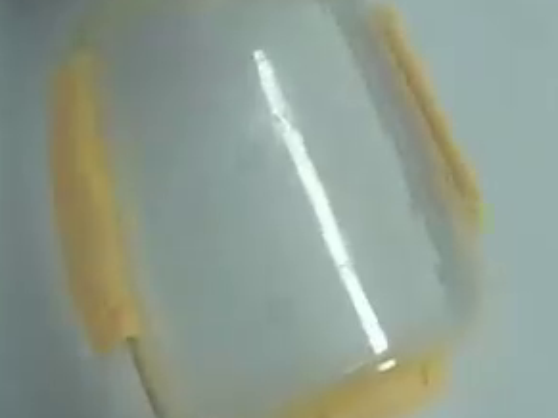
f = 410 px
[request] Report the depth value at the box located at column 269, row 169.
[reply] Approx. 6.1 inches.
